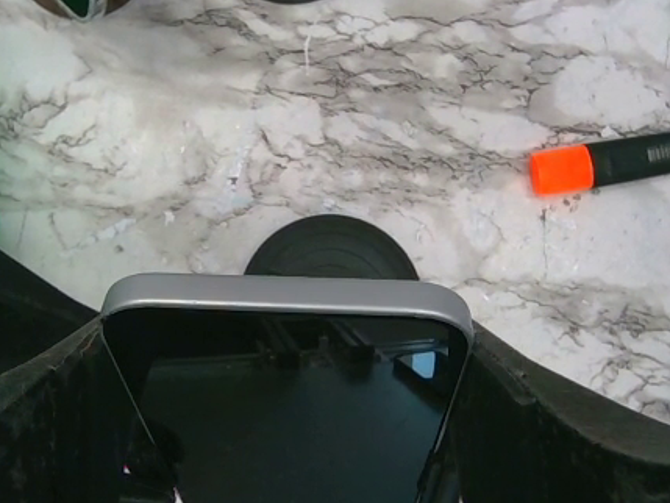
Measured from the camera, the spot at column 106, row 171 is 39 cm away.
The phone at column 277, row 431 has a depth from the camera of 14 cm.
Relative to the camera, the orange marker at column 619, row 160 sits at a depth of 37 cm.
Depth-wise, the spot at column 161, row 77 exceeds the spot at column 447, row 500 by 23 cm.
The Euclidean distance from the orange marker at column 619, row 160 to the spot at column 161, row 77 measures 29 cm.
